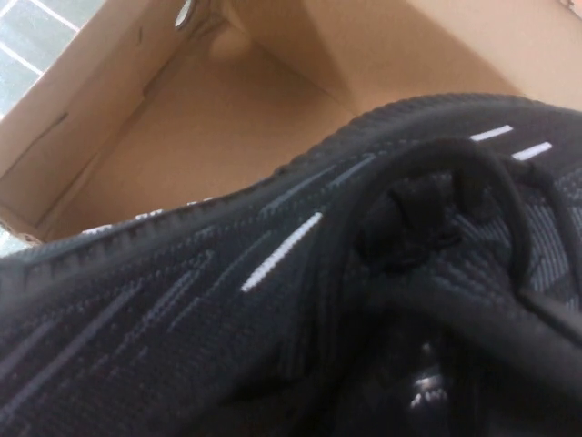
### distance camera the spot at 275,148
Estimated at 423 mm.

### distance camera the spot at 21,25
Estimated at 409 mm.

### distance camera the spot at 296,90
Estimated at 429 mm.

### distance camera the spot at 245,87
Estimated at 425 mm.

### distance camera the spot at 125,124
Estimated at 399 mm.

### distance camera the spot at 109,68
Estimated at 316 mm.

